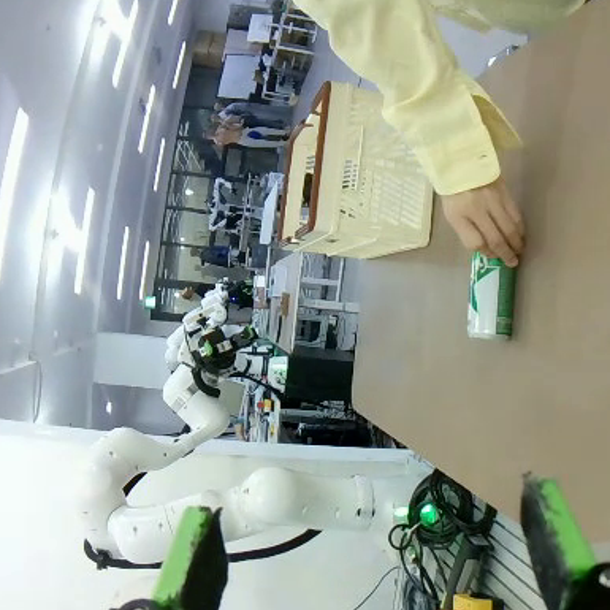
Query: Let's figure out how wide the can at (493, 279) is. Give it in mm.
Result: 54 millimetres
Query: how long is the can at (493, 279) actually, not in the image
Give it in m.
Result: 0.096 metres
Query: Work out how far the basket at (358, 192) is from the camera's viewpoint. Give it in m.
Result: 0.887 metres
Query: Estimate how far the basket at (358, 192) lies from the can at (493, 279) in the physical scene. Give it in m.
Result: 0.328 metres
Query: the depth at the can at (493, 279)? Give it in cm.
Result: 66.1 centimetres
